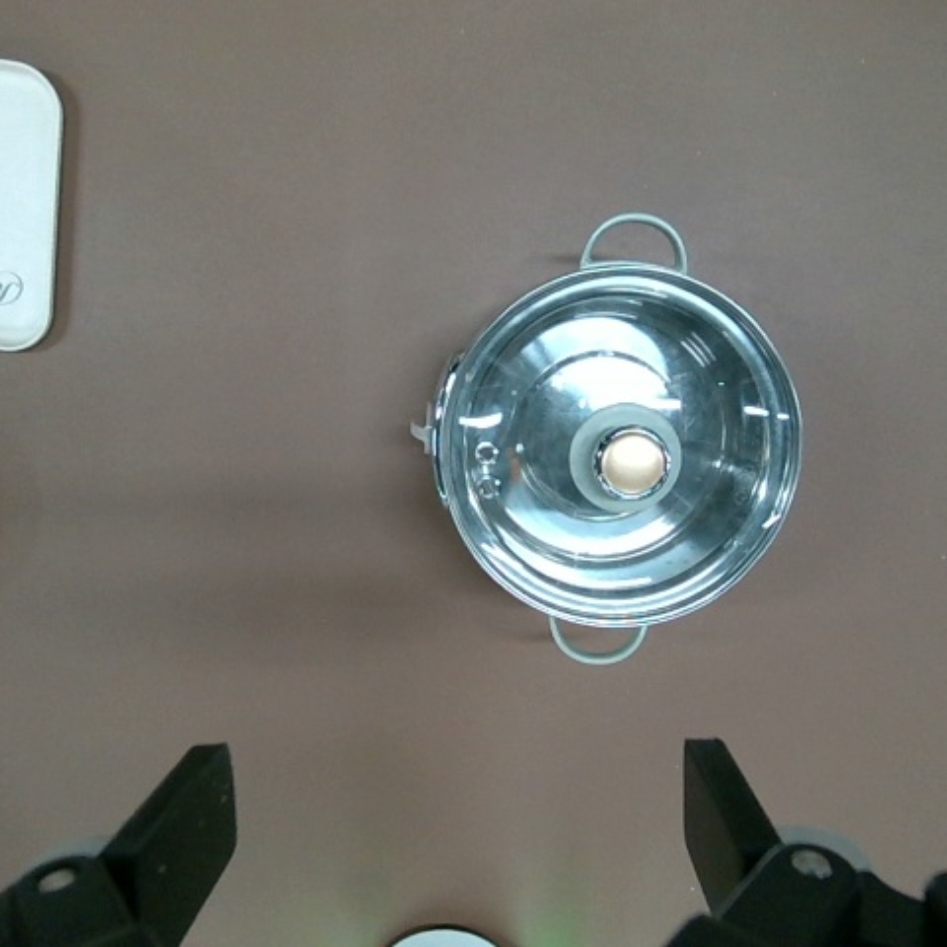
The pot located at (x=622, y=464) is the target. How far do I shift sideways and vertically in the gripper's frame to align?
8.1 centimetres right; 3.3 centimetres up
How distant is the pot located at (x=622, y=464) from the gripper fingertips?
31.0 centimetres
